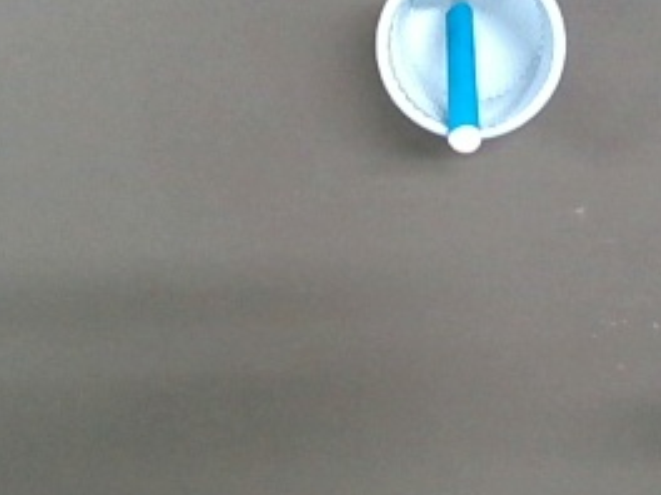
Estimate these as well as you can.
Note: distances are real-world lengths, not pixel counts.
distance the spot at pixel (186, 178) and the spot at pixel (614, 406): 30.0 cm
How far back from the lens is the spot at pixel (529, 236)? 57.7 cm
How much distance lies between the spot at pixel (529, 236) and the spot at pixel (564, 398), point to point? 10.8 cm
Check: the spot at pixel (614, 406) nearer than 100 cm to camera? Yes
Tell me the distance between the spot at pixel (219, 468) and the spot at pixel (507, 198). 25.8 cm
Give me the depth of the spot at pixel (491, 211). 57.6 cm
